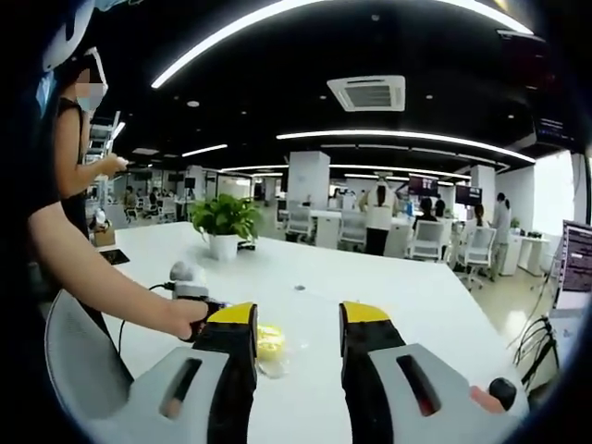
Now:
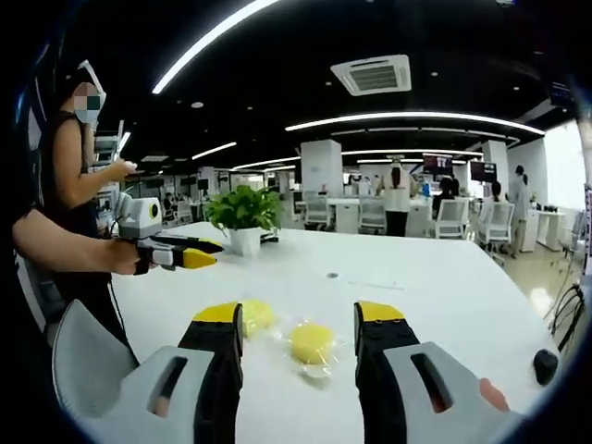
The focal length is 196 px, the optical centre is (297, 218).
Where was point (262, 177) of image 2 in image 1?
[249, 181]
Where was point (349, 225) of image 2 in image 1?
[329, 238]
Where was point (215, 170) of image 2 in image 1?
[204, 170]
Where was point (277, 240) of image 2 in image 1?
[253, 248]
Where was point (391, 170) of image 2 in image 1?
[377, 188]
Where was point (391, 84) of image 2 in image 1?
[385, 103]
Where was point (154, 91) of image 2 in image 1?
[152, 85]
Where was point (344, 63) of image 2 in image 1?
[341, 79]
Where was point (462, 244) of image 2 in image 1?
[434, 266]
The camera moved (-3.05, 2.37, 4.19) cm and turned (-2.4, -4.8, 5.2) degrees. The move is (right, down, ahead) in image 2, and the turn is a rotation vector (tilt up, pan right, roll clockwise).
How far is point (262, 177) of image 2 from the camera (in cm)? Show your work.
Same point in image 1: (249, 181)
Lens distortion: small
Corrected for the turn = (249, 181) rotated by (2.4, 4.8, -5.2) degrees = (262, 177)
Disparity in x = 262 - 262 = 0 px, too small to triangulate
Depth: about 562.8 cm
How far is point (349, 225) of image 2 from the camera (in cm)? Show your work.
Same point in image 1: (329, 238)
Lens distortion: small
Corrected for the turn = (329, 238) rotated by (2.4, 4.8, -5.2) degrees = (347, 226)
Disparity in x = 347 - 349 = -2 px, too small to triangulate
Depth: about 325.6 cm
